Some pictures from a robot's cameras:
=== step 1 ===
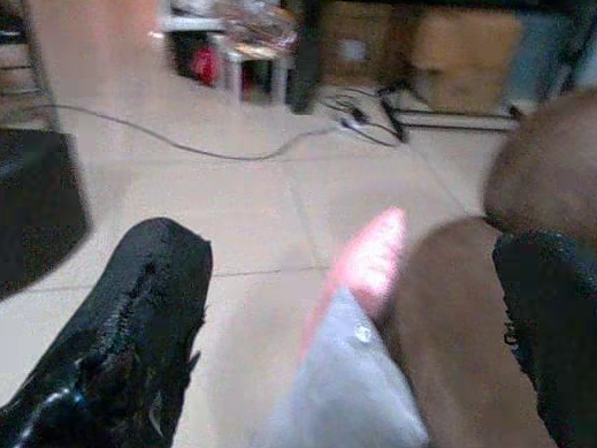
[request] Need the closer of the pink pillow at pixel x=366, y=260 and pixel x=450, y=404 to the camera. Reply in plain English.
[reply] Of the pink pillow at pixel x=366, y=260 and pixel x=450, y=404, the camera is closer to pixel x=450, y=404.
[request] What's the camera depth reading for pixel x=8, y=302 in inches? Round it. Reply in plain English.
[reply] The camera depth at pixel x=8, y=302 is 46 inches.
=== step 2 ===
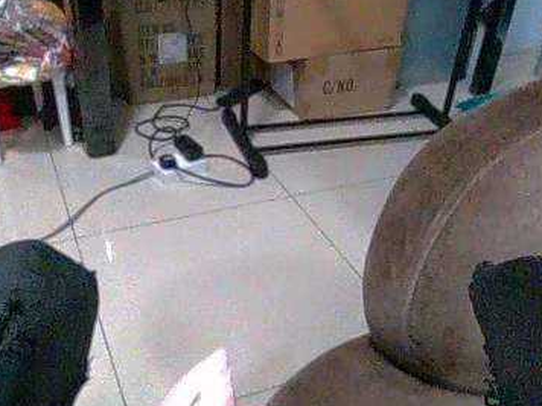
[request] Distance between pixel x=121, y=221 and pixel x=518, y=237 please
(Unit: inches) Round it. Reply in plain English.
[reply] The direct distance between pixel x=121, y=221 and pixel x=518, y=237 works out to 43 inches.
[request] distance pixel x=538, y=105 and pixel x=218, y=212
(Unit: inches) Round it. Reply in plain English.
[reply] Going straight from pixel x=538, y=105 to pixel x=218, y=212 covers 40 inches.
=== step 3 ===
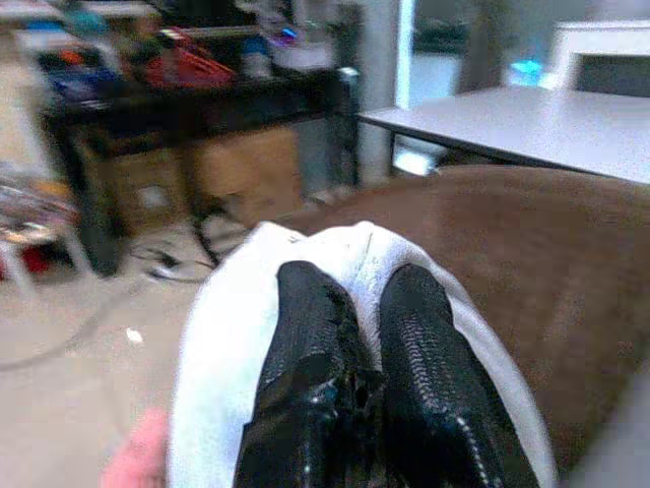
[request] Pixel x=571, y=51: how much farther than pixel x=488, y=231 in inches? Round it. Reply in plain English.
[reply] The depth of pixel x=571, y=51 minus the depth of pixel x=488, y=231 comes out to 24 inches.
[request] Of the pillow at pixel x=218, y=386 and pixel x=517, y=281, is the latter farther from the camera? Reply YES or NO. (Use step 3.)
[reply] YES
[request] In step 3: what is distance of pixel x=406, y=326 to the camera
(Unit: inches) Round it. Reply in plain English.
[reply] Relative to the camera, pixel x=406, y=326 sits at a depth of 3 inches.
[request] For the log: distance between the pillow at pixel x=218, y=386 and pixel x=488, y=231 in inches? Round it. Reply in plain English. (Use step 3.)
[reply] The actual distance between the pillow at pixel x=218, y=386 and pixel x=488, y=231 is close to 22 inches.
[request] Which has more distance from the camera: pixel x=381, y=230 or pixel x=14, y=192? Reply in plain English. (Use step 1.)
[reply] When pixel x=14, y=192 and pixel x=381, y=230 are compared by camera distance, the farther is pixel x=14, y=192.
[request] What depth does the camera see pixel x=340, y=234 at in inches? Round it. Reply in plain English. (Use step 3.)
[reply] Pixel x=340, y=234 is at a depth of 4 inches.
